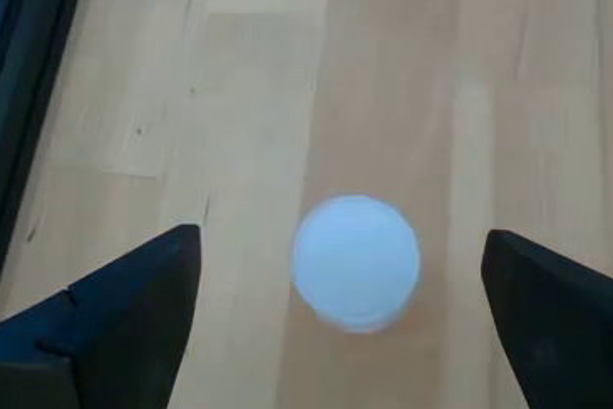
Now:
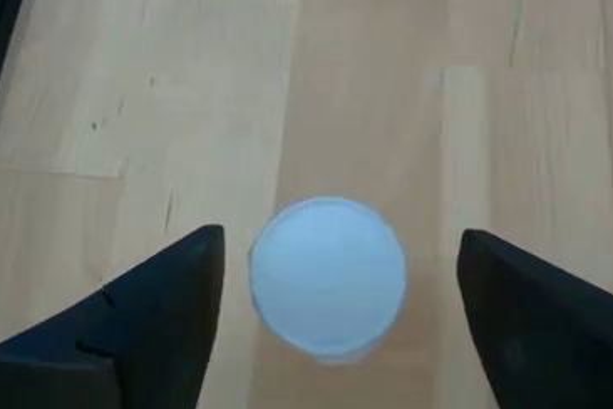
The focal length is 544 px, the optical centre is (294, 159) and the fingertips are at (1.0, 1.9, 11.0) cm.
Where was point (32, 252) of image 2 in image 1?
[84, 242]
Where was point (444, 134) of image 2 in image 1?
[454, 142]
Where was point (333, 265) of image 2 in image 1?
[362, 249]
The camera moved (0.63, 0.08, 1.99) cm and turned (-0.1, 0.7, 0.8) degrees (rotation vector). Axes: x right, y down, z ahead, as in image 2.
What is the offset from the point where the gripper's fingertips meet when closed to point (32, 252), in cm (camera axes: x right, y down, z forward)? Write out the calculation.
Match in image 1: (84, 242)
Lens distortion: small
With the camera's turn undone = (84, 242) rotated by (0.1, -0.7, -0.8) degrees = (78, 244)
Disparity in x = 78 − 32 = 46 px
Pixels from centre = 78 − 294 = -216 px
Depth = (focal length × move right − pixels from centre × move ahead) ÷ disparity = (544 × 0.63 − (-216) × 1.99) ÷ 46 = (342.72 − (-429.84)) ÷ 46 = 772.56 ÷ 46 = 16.8 cm
Right of the camera = (x − centre x) × depth ÷ focal length = (32 − 294) × 16.8 ÷ 544 = -8.1 cm
Down from the camera = (y − centre y) × depth ÷ focal length = (252 − 159) × 16.8 ÷ 544 = 2.9 cm
Offset = (right, down, depth) − fingertips = (-8.1, 2.9, 16.8) − (1.0, 1.9, 11.0) = (-9.1, 1.0, 5.8) cm
Between the fingers? no
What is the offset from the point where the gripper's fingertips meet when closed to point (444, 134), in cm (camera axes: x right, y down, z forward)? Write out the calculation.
Match in image 1: (454, 142)
Lens distortion: small
With the camera's turn undone = (454, 142) rotated by (0.1, -0.7, -0.8) degrees = (447, 139)
Disparity in y = 139 − 134 = 5 px, too small to triangulate
Depth ≈ 15.7 cm
Right of the camera = (x − centre x) × depth ÷ focal length = (444 − 294) × 15.7 ÷ 544 = 4.3 cm
Down from the camera = (y − centre y) × depth ÷ focal length = (134 − 159) × 15.7 ÷ 544 = -0.7 cm
Offset = (right, down, depth) − fingertips = (4.3, -0.7, 15.7) − (1.0, 1.9, 11.0) = (3.3, -2.6, 4.7) cm
Between the fingers? no
